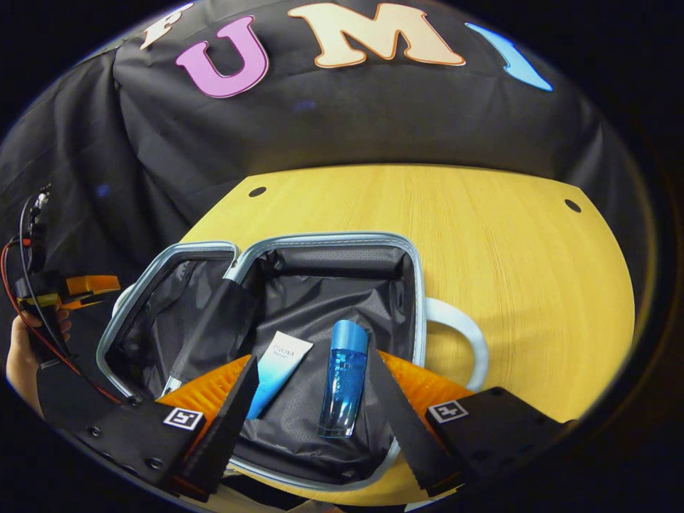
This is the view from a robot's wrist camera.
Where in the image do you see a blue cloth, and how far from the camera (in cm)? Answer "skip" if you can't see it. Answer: skip
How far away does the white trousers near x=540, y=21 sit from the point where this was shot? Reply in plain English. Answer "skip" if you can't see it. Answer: skip
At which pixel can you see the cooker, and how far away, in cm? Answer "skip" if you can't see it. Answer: skip
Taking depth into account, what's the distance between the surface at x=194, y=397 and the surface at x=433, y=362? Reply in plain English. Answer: Around 25.5 cm.
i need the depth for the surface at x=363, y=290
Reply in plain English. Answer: Close to 30.7 cm.
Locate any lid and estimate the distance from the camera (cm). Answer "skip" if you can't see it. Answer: x=161, y=313, 30.2 cm
